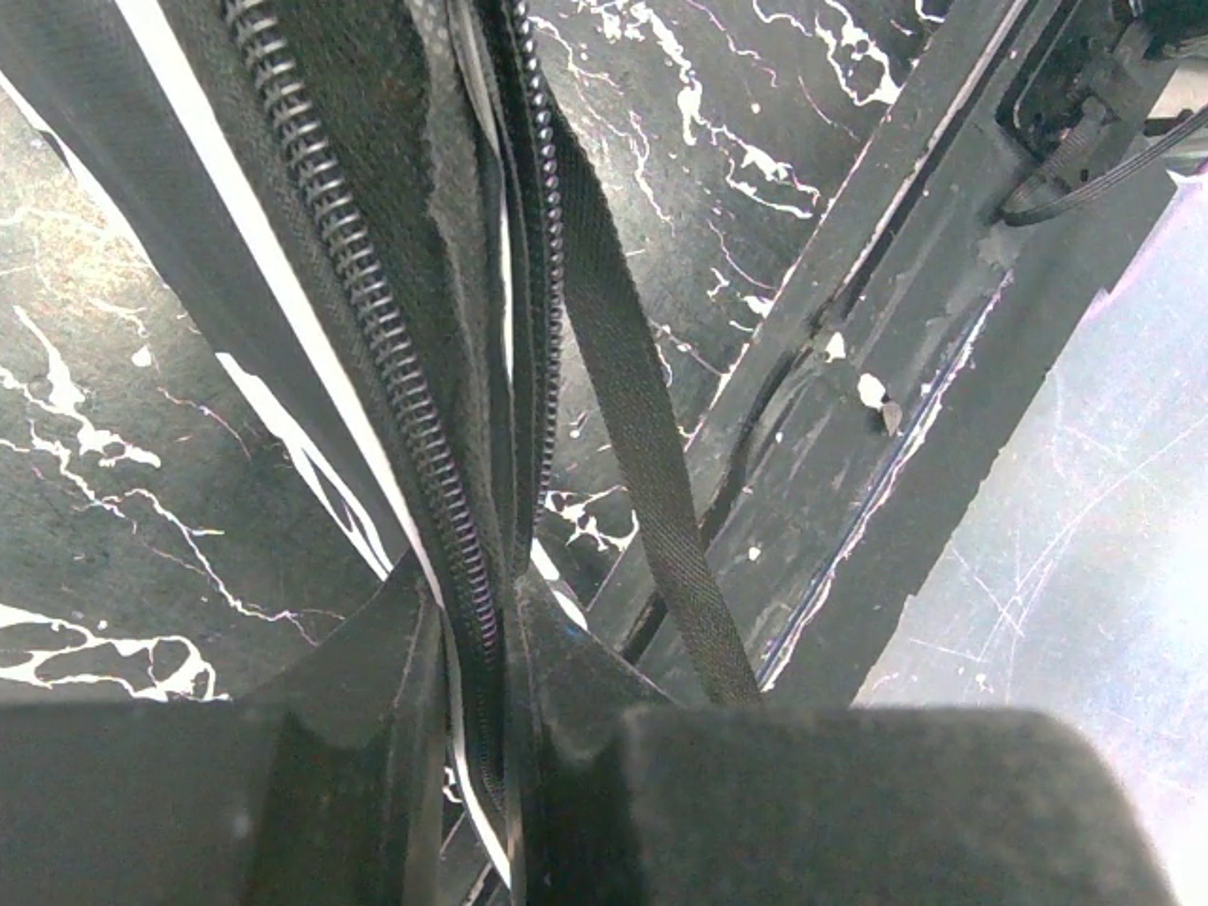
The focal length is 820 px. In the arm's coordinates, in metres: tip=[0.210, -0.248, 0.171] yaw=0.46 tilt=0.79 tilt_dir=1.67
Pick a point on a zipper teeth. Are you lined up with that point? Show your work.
Zipper teeth: at (263, 48)
Where the gripper would land if lowered vertically: (337, 448)
Gap right in the picture ≈ -0.039 m
Gap up in the picture ≈ 0.066 m
Picture right, in the arm's axes = (cos(yaw), sin(yaw)) = (cos(0.46), sin(0.46)) = (0.896, 0.444)
Picture up, in the arm's axes = (-sin(yaw), cos(yaw)) = (-0.444, 0.896)
Move = gap right × picture right + gap up × picture up = -0.039 × (0.896, 0.444) + 0.066 × (-0.444, 0.896) = (-0.064, 0.042) m
Target = tip + move = (0.210, -0.248) + (-0.064, 0.042) = (0.146, -0.206) m
Length of the move = √((-0.064)² + 0.042²) = 0.077 m
Lined up (within 0.02 m)? 0.077 ≥ 0.02, so no
